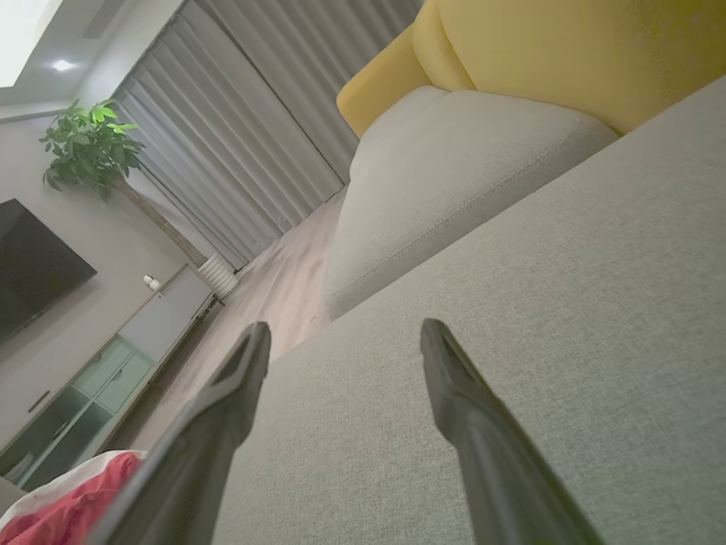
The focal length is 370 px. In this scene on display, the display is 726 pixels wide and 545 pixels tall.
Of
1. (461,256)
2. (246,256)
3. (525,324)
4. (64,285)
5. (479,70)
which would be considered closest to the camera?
(525,324)

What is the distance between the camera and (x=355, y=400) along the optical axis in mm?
308

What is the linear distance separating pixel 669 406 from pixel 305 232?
3296 mm

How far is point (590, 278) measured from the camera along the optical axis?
25.6 cm

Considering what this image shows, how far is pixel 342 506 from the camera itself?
9.13 inches

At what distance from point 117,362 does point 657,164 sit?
2.61 m

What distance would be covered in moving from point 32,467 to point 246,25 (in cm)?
364.1

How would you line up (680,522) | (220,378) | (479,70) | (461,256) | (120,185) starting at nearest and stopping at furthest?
(220,378) < (680,522) < (461,256) < (479,70) < (120,185)

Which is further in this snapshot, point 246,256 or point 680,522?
point 246,256

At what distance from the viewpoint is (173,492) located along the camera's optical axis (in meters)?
0.06

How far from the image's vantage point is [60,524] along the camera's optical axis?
34.9 centimetres

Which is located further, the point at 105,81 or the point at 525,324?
the point at 105,81

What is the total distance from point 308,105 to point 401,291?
12.002 feet

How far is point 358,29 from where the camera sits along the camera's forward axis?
3402mm

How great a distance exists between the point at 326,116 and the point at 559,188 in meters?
3.65

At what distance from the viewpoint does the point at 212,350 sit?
7.787ft

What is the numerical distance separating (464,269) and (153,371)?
2.54 meters

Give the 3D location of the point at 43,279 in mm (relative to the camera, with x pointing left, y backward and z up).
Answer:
(2130, -2313, -41)

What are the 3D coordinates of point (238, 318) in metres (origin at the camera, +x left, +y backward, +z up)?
(0.876, -2.549, -0.321)

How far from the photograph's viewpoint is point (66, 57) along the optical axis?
9.827 feet

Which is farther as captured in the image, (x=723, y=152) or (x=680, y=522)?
(x=723, y=152)

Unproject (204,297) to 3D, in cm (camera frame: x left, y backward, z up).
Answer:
(137.4, -313.5, -21.1)

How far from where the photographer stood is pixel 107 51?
10.947ft
